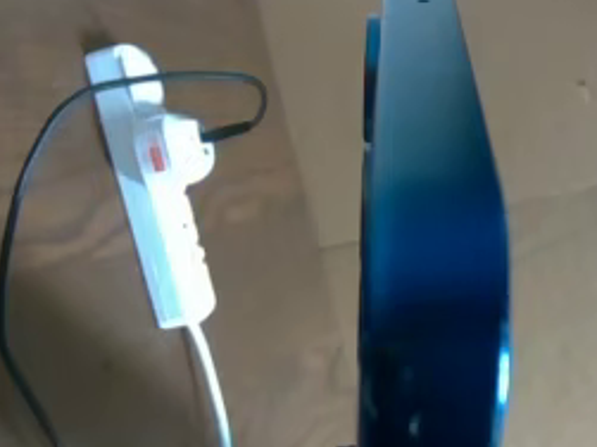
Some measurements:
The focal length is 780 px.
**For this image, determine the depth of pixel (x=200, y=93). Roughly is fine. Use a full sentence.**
Pixel (x=200, y=93) lies at roughly 752 millimeters from the camera.

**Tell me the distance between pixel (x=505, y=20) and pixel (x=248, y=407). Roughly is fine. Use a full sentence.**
The vector from pixel (x=505, y=20) to pixel (x=248, y=407) has a length of 518 millimeters.

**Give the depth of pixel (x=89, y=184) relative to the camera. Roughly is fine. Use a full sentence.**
Measured from the camera, pixel (x=89, y=184) is 540 millimeters away.

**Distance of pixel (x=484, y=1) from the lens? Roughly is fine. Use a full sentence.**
In this image, the depth of pixel (x=484, y=1) is roughly 876 millimeters.

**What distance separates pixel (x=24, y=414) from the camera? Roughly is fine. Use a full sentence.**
The camera is separated from pixel (x=24, y=414) by 429 millimeters.

